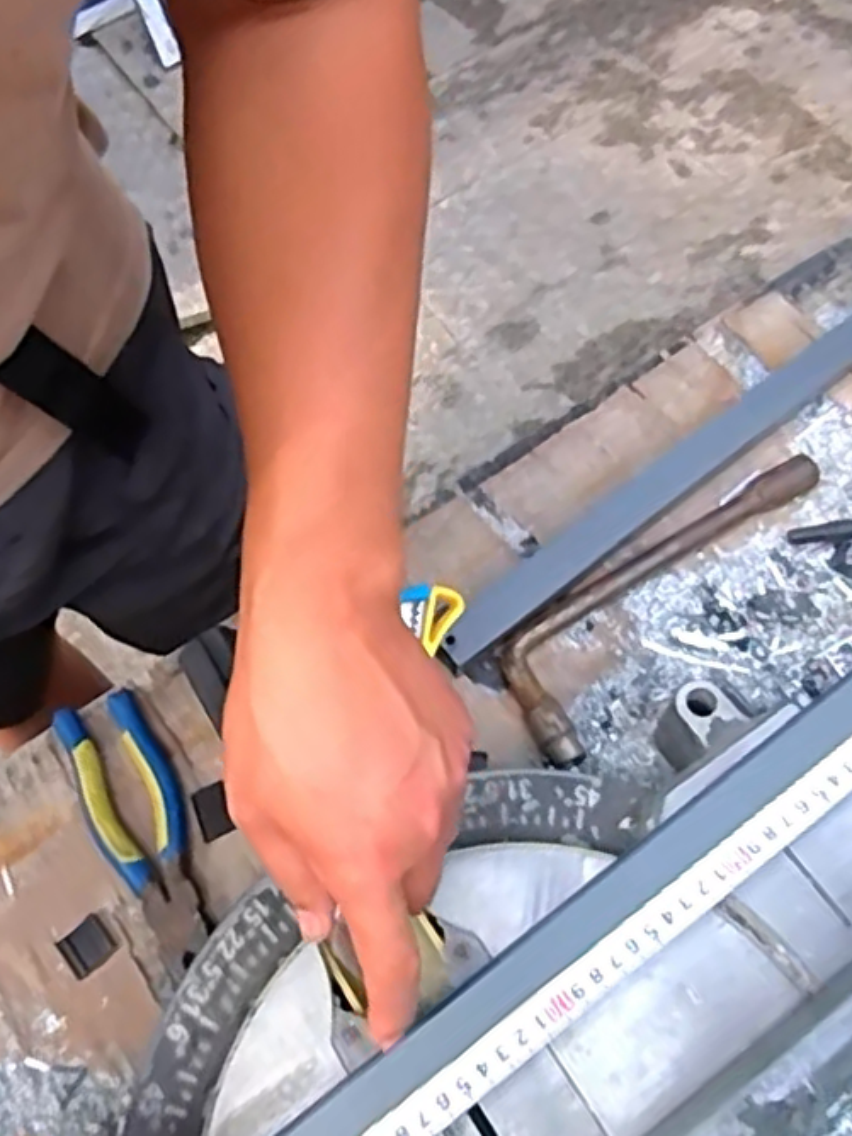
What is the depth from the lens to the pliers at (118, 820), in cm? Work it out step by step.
Edge pixels: (96, 700), (190, 962)
Actual size parallel to the image plane ≈ 16.1 cm
Size in the image = sqrt((190 - 96)^2 + (962 - 700)^2) = 278 px
Focal length ≈ 950 px
Distance = focal length * actual size / size in the image = 950 * 16.1 / 278 = 55.0 cm
